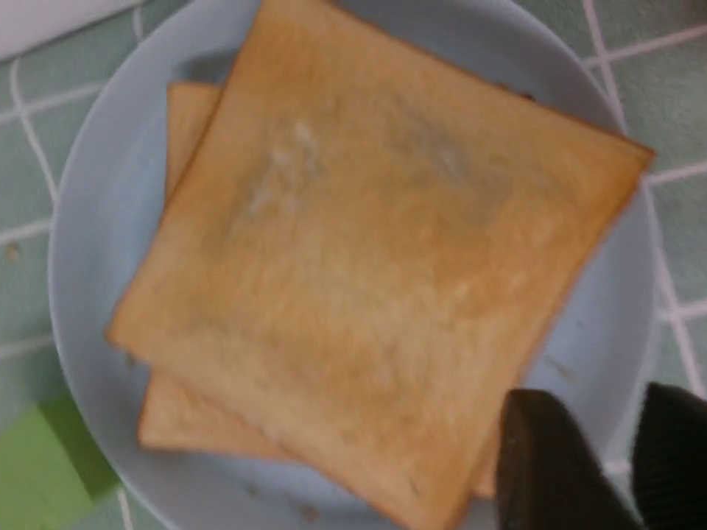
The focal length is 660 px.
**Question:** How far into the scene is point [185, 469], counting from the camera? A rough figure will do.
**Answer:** Around 0.24 metres

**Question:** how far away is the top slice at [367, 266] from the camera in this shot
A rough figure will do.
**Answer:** Around 0.20 metres

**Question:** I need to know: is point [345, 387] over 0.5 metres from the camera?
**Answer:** No

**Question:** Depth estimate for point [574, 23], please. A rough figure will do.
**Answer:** Around 0.23 metres

